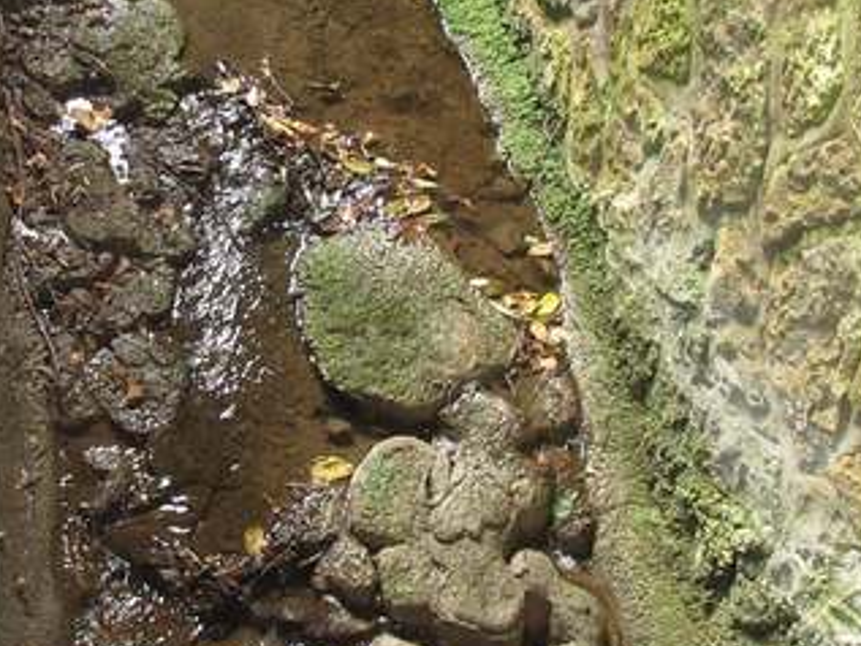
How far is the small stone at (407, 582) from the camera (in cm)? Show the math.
Edge pixels: (407, 543), (407, 629)
True size ≈ 17.8 cm
Apparent size = 629 − 543 = 86 px
Focal length ≈ 1290 px
Depth = focal length × true size / apparent size = 1290 × 17.8 / 86 = 267.0 cm
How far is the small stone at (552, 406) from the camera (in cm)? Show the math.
Edge pixels: (548, 370), (548, 442)
True size ≈ 17.2 cm
Apparent size = 442 − 370 = 72 px
Depth = focal length × true size / apparent size = 1290 × 17.2 / 72 = 308.2 cm
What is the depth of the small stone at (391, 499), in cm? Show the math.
Edge pixels: (392, 436), (391, 545)
True size ≈ 23.1 cm
Apparent size = √((392 − 391)² + (545 − 436)²) = 109 px
Depth = focal length × true size / apparent size = 1290 × 23.1 / 109 = 273.4 cm
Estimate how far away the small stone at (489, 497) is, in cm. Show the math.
Edge pixels: (431, 497), (551, 497)
True size ≈ 25.8 cm
Apparent size = 551 − 431 = 120 px
Depth = focal length × true size / apparent size = 1290 × 25.8 / 120 = 277.4 cm
